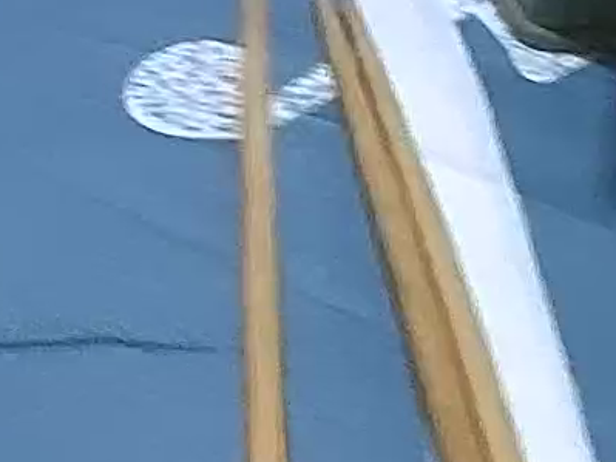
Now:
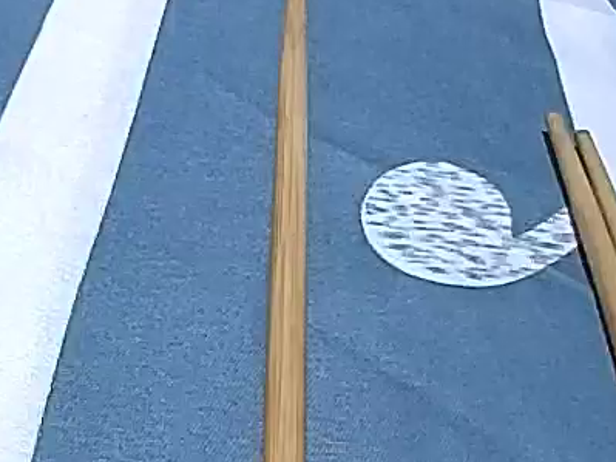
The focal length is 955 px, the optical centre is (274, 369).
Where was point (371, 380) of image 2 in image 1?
[121, 222]
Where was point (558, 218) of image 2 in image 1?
[316, 73]
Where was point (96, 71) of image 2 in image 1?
out of view
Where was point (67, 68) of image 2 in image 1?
out of view
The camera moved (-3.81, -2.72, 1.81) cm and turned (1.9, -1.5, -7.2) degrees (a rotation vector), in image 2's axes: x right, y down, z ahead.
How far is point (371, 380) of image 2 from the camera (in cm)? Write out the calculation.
In image 1: (121, 222)
Lens distortion: small
Corrected for the turn = (121, 222) rotated by (-1.9, 1.5, 7.2) degrees = (165, 238)
Shift in x = 165 - 371 = -206 px
Pixels from centre = 165 - 274 = -109 px
Depth = (focal length * move right - pixels from centre * move ahead) / shift = (955 * (-3.81) - (-109) * 1.81) / (-206) = (-3638.55 - (-197.29)) / (-206) = -3441.26 / (-206) = 16.7 cm
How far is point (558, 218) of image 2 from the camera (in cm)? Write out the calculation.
In image 1: (316, 73)
Lens distortion: too large to triangulate
Estimated depth ~ 20.0 cm
